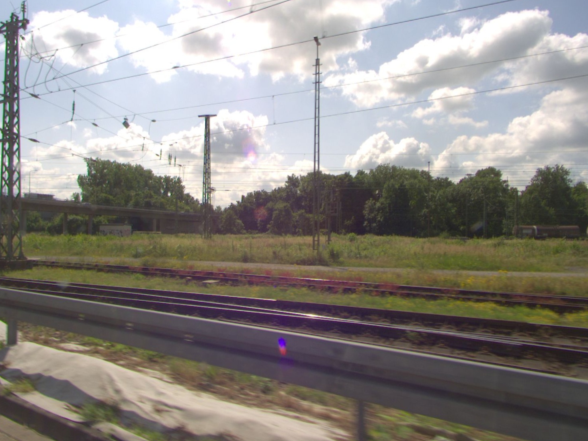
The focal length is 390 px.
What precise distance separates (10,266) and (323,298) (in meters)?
13.9

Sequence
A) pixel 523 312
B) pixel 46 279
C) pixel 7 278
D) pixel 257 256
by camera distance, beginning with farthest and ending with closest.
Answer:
pixel 257 256, pixel 46 279, pixel 7 278, pixel 523 312

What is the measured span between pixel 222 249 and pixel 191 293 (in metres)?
16.5

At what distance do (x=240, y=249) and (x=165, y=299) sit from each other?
1714 centimetres

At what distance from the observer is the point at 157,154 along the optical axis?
31.1 m

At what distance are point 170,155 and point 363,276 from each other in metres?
23.7

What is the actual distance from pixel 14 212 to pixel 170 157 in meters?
17.5

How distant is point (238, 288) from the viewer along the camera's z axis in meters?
12.2

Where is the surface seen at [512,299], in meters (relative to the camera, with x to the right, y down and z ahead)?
(6.14, 2.16, 11.71)

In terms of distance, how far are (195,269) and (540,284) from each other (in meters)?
13.4

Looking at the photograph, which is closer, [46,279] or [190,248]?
[46,279]

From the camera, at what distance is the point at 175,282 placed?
44.5 ft

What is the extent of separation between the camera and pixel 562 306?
999 cm

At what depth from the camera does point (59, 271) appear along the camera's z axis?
15.3 metres

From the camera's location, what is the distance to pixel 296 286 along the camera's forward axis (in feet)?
40.2

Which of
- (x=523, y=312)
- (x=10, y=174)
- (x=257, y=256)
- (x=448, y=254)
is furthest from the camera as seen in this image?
(x=257, y=256)

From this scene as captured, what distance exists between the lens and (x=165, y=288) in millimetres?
11855

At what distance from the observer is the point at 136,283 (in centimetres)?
1283

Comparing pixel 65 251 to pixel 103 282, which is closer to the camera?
pixel 103 282

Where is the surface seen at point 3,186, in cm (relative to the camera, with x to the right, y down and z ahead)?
(-1285, -145, 1647)

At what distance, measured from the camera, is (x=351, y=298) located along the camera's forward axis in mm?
10810

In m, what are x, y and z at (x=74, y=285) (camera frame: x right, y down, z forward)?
(-6.79, 1.93, 11.66)

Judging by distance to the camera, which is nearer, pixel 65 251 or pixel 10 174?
pixel 10 174
